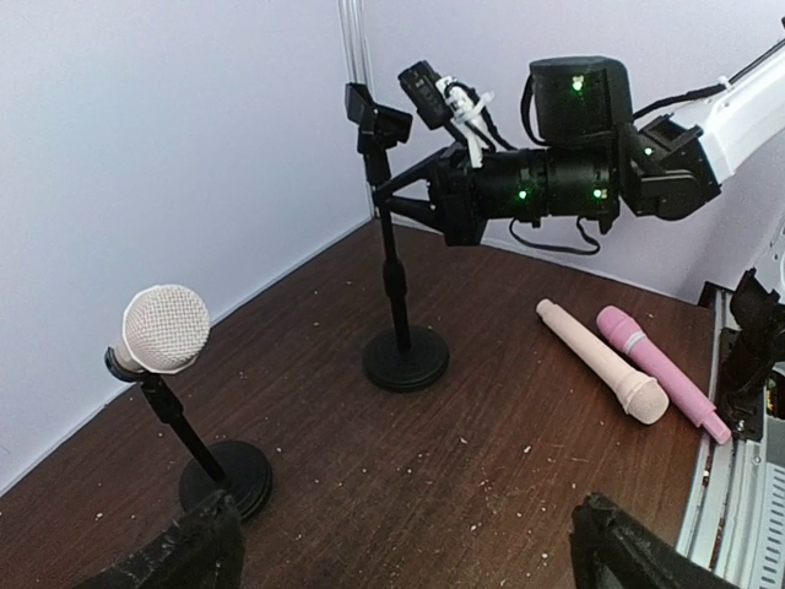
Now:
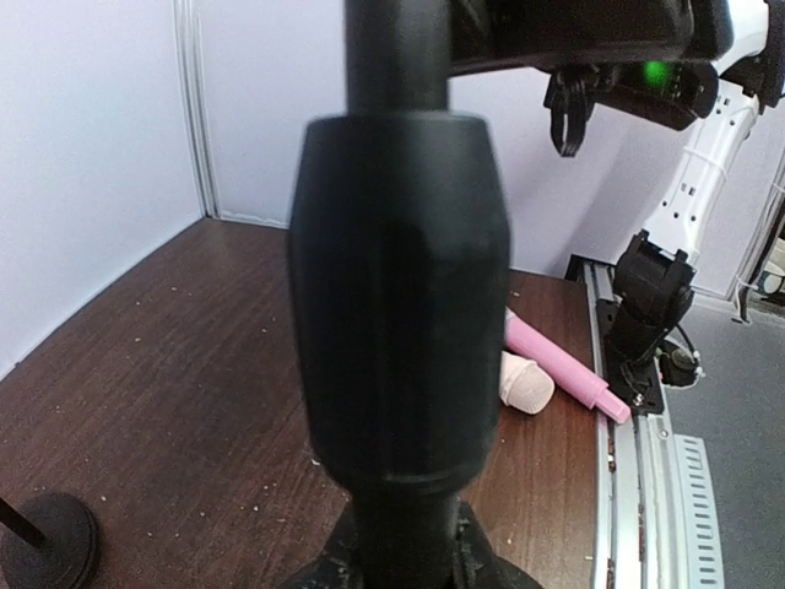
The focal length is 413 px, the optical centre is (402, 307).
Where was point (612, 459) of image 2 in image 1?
[707, 475]
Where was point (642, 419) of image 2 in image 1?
[741, 443]
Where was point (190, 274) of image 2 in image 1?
[364, 270]
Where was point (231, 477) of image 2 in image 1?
[392, 444]
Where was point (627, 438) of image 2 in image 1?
[724, 459]
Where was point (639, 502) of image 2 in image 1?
[722, 516]
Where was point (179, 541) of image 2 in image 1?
[341, 489]
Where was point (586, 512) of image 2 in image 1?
[675, 515]
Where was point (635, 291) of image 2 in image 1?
[744, 323]
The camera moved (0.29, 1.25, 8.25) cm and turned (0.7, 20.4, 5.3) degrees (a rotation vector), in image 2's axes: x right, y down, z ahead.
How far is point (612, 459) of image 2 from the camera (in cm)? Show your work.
In image 1: (707, 475)
Lens distortion: too large to triangulate
Estimated depth ≈ 34.3 cm
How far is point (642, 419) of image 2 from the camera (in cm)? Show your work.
In image 1: (741, 443)
Lens distortion: too large to triangulate
Estimated depth ≈ 37.7 cm
